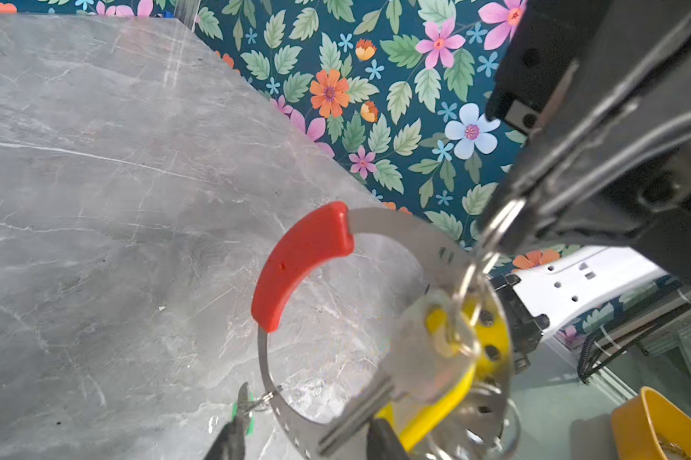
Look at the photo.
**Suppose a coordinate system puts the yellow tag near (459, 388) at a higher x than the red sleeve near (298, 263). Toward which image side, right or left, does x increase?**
right

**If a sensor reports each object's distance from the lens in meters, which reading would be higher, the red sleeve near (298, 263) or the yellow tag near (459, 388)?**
the red sleeve

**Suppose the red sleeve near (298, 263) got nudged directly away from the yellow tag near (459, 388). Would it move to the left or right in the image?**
left

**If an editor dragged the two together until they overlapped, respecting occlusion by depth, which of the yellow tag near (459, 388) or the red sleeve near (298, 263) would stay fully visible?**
the yellow tag

